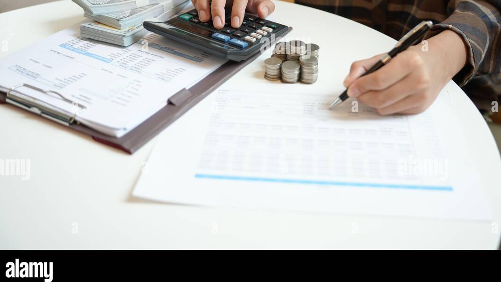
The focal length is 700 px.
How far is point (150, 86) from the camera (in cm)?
69.0
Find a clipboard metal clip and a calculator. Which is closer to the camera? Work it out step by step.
Clipboard metal clip: at (42, 107), depth ≈ 65.8 cm
Calculator: at (220, 37), depth ≈ 74.6 cm
Depths: 65.8 < 74.6
Answer: clipboard metal clip
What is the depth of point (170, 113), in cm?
66.3
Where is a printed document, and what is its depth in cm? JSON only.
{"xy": [316, 158], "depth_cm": 62.0}
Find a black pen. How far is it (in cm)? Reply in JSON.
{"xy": [393, 52], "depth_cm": 66.6}
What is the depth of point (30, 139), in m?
0.64
